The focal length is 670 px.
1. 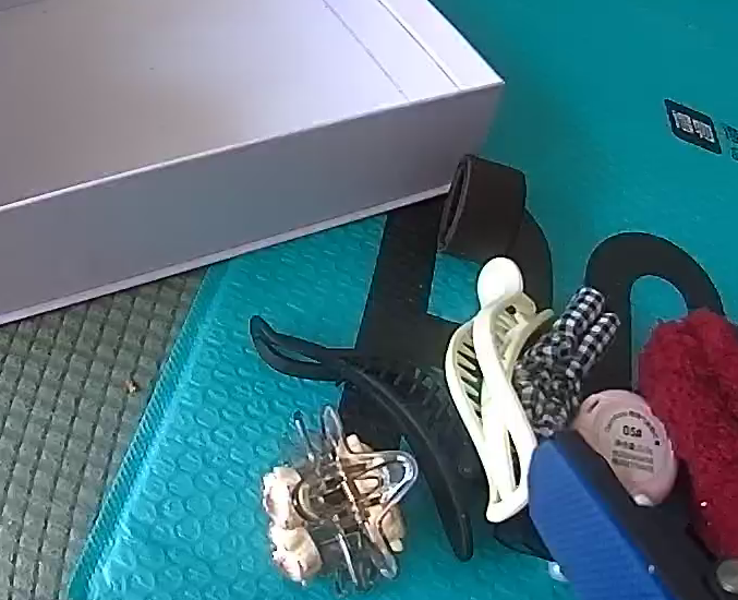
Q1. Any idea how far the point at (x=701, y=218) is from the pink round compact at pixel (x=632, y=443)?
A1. They're about 167 millimeters apart.

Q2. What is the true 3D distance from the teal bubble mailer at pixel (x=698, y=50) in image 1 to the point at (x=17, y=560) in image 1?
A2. 525 millimeters or so.

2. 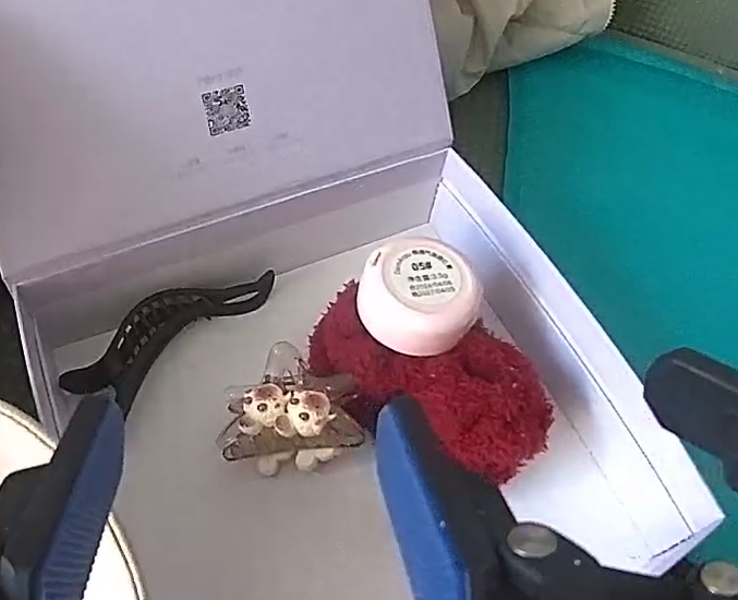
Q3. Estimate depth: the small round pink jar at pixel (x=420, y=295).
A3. Somewhere near 267 millimeters.

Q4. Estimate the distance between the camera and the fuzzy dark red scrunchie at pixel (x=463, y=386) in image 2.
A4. I'd estimate 261 millimeters.

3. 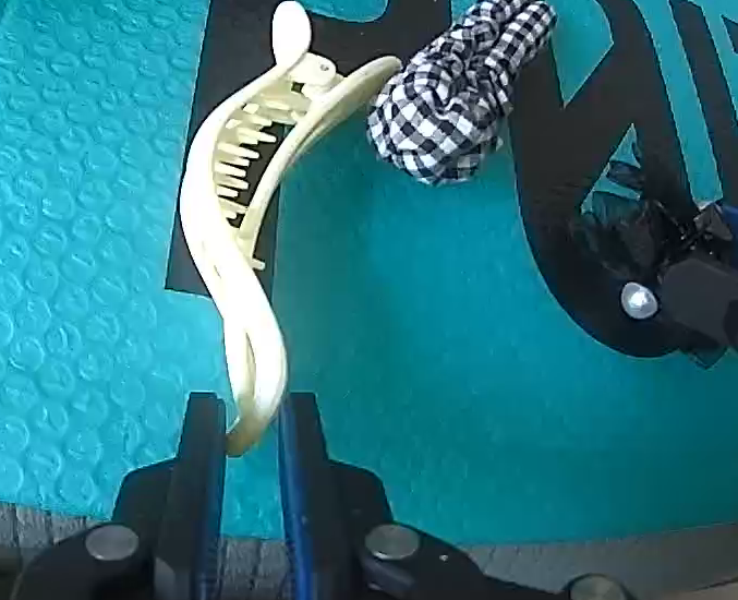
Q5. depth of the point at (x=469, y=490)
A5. Somewhere near 160 millimeters.

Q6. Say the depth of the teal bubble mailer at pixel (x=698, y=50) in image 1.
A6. Roughly 444 millimeters from the viewpoint.

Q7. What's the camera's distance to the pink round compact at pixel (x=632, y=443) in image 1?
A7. The camera is 231 millimeters from the pink round compact at pixel (x=632, y=443) in image 1.

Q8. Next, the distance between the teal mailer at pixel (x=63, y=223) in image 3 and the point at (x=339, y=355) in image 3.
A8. 71 millimeters

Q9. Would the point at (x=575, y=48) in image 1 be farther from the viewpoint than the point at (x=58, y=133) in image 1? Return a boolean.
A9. True

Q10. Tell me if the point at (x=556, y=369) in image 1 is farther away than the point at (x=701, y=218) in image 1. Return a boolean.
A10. False

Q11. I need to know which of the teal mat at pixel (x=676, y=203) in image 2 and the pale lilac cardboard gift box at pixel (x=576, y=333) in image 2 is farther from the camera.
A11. The teal mat, by depth.

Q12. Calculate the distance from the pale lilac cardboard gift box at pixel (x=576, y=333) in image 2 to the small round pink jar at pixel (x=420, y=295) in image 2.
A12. Looks like 80 millimeters.

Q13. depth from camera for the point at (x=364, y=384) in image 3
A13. Its depth is about 158 millimeters.

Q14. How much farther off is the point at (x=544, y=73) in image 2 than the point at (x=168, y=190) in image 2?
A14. Estimated 207 millimeters.

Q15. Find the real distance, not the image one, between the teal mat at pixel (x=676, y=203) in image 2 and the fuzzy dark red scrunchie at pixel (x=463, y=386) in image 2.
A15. approx 256 millimeters

